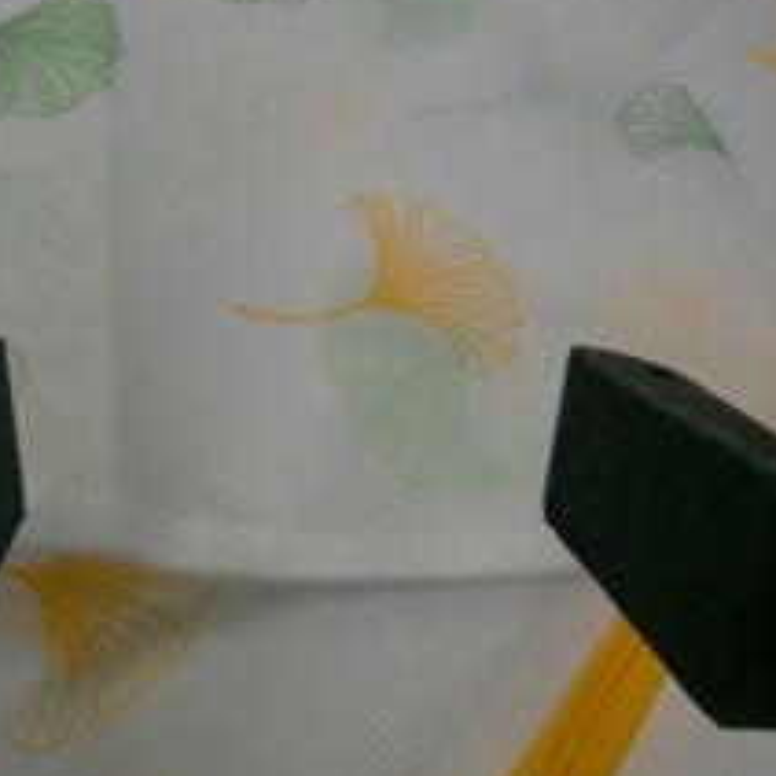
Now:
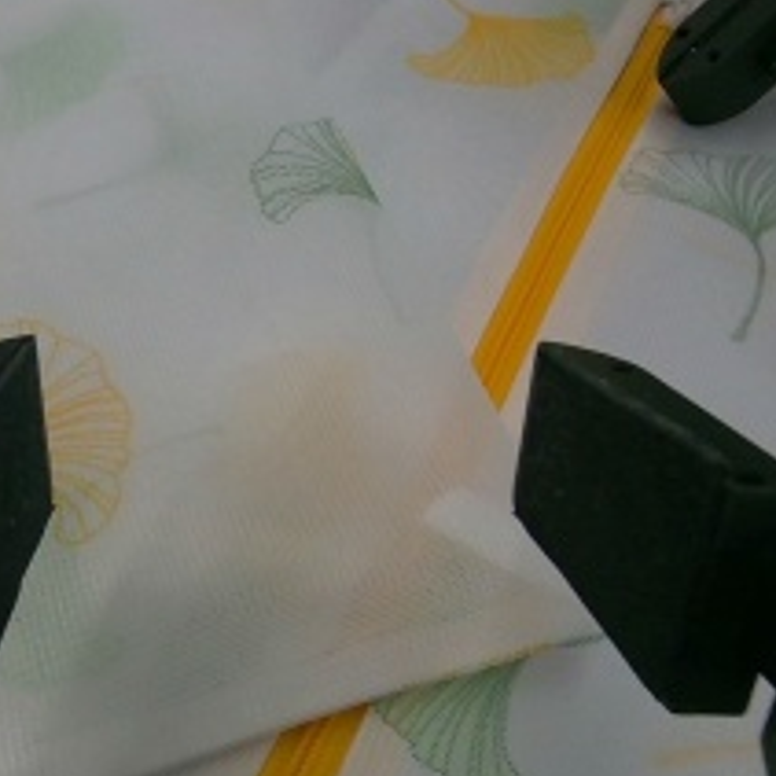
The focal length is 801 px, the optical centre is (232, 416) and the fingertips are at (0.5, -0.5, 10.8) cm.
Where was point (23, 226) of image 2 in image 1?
[408, 124]
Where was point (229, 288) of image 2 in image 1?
[600, 205]
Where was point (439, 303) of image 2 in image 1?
out of view
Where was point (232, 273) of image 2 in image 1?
[602, 193]
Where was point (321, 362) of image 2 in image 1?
[687, 277]
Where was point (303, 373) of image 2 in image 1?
[671, 283]
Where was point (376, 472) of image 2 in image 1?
[747, 370]
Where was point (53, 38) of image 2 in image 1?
out of view
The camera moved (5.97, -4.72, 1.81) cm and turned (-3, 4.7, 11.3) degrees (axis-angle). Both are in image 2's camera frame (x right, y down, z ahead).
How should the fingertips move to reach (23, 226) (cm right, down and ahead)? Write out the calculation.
Same point in image 1: (408, 124)
Lens distortion: small
Corrected for the turn = (408, 124) rotated by (3, -4.7, -11.3) degrees = (279, 57)
Parallax in x = 279 - 23 = 256 px
Pixels from centre = 279 - 232 = 47 px
Depth = (focal length * move right - pixels from centre * move ahead) / parallax = (801 * 5.97 - 47 * 1.81) / 256 = (4781.97 - 85.07) / 256 = 4696.9 / 256 = 18.3 cm
Right of the camera = (x - centre x) * depth / focal length = (23 - 232) * 18.3 / 801 = -4.8 cm
Down from the camera = (y - centre y) * depth / focal length = (226 - 416) * 18.3 / 801 = -4.3 cm
Offset = (right, down, depth) - fingertips = (-4.8, -4.3, 18.3) - (0.5, -0.5, 10.8) = (-5.3, -3.8, 7.5) cm
Is that point where the fingertips would close? no
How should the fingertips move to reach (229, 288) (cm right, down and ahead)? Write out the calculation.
Same point in image 1: (600, 205)
Lens distortion: small
Corrected for the turn = (600, 205) rotated by (3, -4.7, -11.3) degrees = (478, 106)
Parallax in x = 478 - 229 = 249 px
Pixels from centre = 478 - 232 = 246 px
Depth = (focal length * move right - pixels from centre * move ahead) / parallax = (801 * 5.97 - 246 * 1.81) / 249 = (4781.97 - 445.26) / 249 = 4336.71 / 249 = 17.4 cm
Right of the camera = (x - centre x) * depth / focal length = (229 - 232) * 17.4 / 801 = -0.1 cm
Down from the camera = (y - centre y) * depth / focal length = (288 - 416) * 17.4 / 801 = -2.8 cm
Offset = (right, down, depth) - fingertips = (-0.1, -2.8, 17.4) - (0.5, -0.5, 10.8) = (-0.6, -2.3, 6.6) cm
Is that point where the fingertips would close? no
